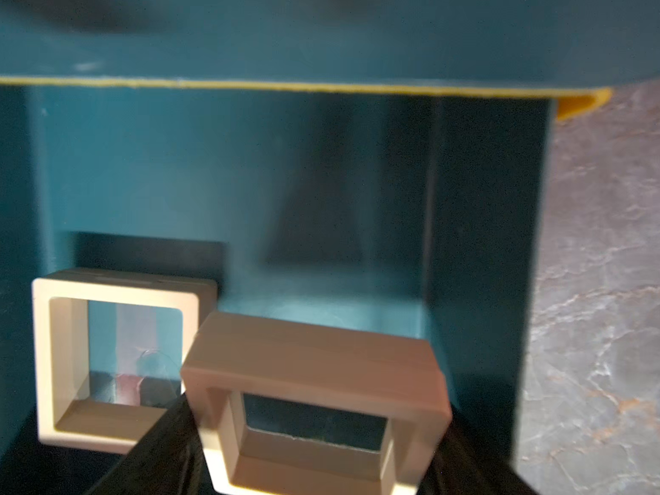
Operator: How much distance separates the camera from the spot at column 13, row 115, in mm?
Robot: Maybe 105mm.
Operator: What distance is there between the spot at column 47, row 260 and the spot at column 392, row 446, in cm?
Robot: About 16.2cm.
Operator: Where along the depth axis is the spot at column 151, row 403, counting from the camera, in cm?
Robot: Looks like 13.4cm.
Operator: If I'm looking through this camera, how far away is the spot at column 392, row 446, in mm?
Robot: Estimated at 95mm.
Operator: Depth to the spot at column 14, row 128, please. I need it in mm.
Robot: The depth is 105mm.
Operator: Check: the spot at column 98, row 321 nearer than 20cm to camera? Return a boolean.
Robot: true
